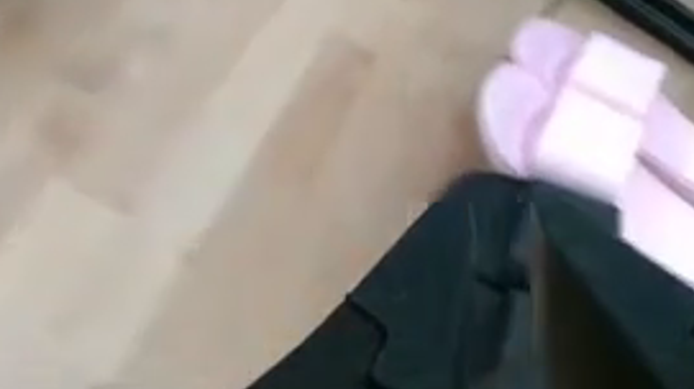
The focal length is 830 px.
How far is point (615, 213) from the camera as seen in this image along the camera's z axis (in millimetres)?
579

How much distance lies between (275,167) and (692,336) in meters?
0.540

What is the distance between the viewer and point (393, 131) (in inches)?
26.31

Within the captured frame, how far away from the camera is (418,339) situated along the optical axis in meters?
0.069

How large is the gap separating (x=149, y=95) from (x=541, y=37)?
0.331m

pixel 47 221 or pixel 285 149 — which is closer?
pixel 47 221

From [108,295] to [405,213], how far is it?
0.224 metres

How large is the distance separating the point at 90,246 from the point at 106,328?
0.170 ft

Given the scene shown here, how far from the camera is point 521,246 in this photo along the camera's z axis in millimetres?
551

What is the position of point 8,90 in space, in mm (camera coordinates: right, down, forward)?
(-213, -67, 545)

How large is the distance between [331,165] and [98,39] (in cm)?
18.7

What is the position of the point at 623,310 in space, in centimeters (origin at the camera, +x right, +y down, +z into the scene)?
(2.5, 1.0, 7.3)

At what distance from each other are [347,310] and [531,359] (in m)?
0.466

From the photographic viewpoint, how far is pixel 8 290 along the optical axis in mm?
484

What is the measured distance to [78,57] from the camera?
57.8 centimetres

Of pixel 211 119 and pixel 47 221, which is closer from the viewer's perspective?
pixel 47 221

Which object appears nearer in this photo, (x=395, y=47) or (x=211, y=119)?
(x=211, y=119)

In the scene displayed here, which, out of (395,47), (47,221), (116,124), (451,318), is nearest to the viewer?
(451,318)

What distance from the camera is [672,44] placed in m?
0.933

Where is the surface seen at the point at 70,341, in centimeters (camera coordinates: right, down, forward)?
(-15.0, 7.9, 48.4)

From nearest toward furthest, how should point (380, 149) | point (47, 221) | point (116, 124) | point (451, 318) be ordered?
point (451, 318) → point (47, 221) → point (116, 124) → point (380, 149)

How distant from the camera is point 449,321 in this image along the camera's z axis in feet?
0.239

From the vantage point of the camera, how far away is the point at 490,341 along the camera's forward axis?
51.0cm
